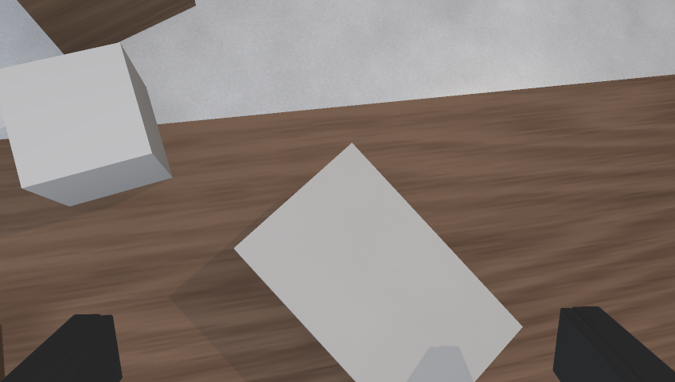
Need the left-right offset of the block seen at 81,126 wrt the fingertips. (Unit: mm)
75 mm left
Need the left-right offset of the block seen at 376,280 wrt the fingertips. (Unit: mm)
12 mm right
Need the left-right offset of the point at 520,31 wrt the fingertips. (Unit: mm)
82 mm right
